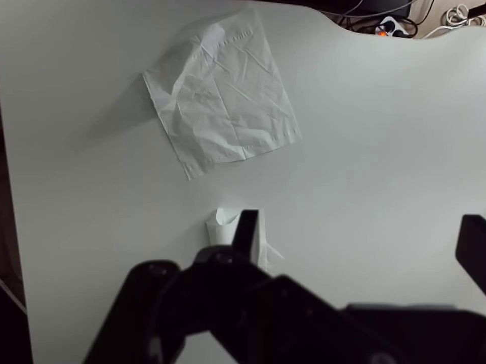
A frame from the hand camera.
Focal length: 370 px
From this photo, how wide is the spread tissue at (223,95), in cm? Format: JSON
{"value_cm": 21}
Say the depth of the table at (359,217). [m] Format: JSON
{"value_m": 0.68}
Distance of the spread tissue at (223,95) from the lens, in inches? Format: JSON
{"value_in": 24}
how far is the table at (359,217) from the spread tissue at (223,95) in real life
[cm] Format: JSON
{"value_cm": 32}
